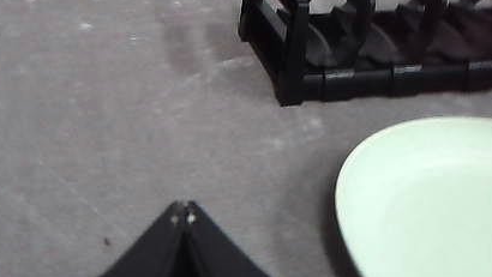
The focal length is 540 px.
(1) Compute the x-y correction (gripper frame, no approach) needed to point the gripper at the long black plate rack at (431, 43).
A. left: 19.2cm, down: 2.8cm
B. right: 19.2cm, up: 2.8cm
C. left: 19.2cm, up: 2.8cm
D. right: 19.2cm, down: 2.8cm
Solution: D. right: 19.2cm, down: 2.8cm
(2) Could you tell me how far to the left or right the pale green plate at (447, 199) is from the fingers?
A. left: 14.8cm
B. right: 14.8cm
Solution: B. right: 14.8cm
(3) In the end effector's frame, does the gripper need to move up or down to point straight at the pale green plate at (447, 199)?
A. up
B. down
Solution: B. down
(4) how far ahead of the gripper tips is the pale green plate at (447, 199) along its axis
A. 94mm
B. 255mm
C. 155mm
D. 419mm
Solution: C. 155mm
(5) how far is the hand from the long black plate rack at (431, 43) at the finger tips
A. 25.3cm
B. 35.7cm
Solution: B. 35.7cm
